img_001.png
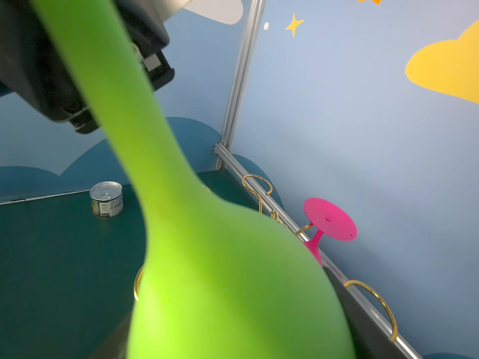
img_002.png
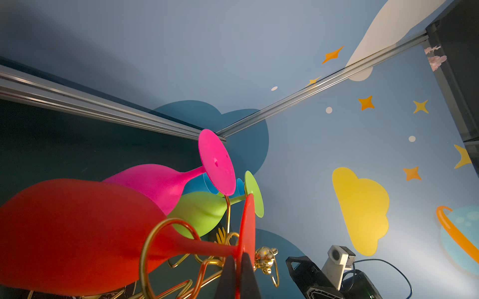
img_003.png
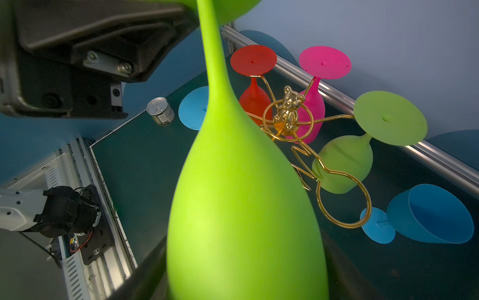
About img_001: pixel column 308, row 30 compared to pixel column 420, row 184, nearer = Pixel column 420, row 184
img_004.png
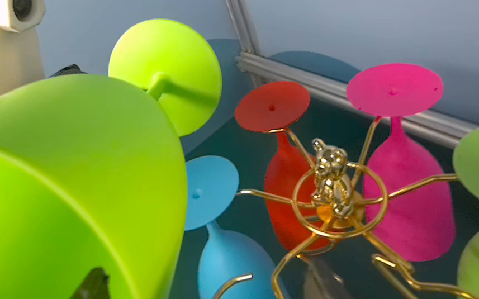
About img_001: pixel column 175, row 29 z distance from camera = 55.6cm
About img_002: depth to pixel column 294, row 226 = 79.0cm
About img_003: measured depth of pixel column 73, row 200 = 38.6cm
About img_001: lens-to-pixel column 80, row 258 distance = 46.5cm
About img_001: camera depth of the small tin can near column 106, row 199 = 53.0cm
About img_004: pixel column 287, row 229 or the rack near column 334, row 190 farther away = Pixel column 287, row 229
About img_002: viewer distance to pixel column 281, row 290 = 82.5cm
